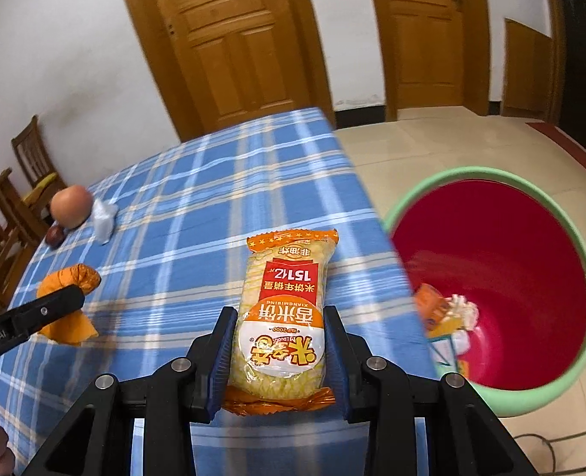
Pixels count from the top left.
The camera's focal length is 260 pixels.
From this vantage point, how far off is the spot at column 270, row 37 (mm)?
1286 mm

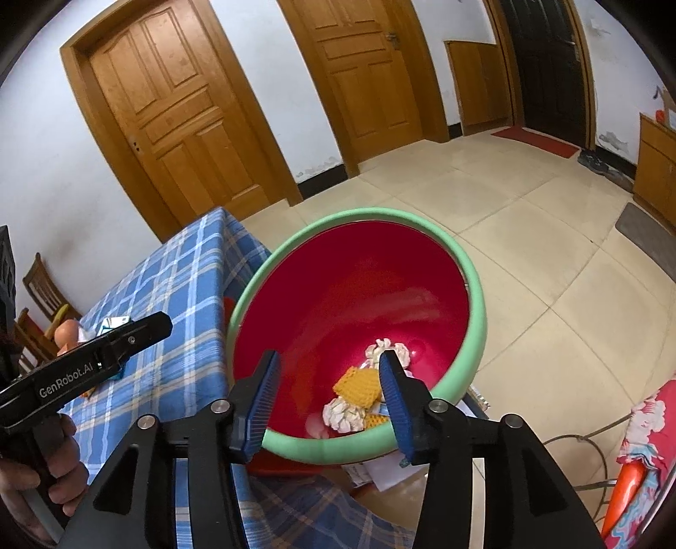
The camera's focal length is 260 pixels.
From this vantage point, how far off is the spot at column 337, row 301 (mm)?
357 mm

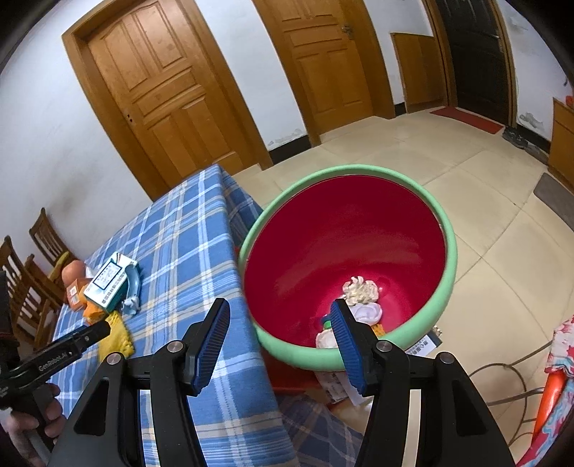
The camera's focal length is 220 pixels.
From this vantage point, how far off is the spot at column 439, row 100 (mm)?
1619 mm

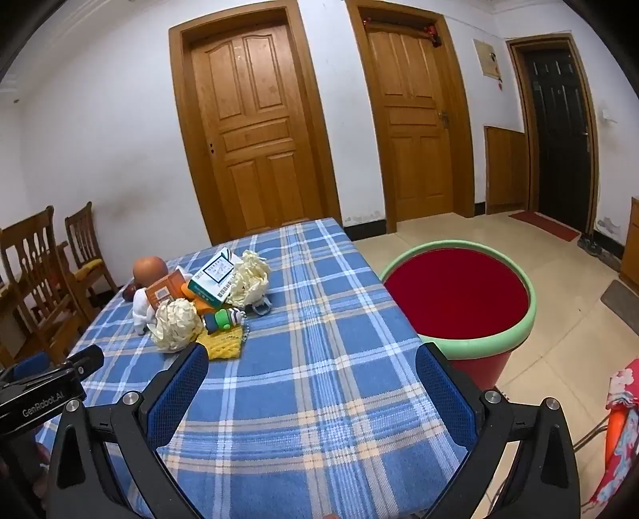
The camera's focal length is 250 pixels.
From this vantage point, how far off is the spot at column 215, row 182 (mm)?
1702 mm

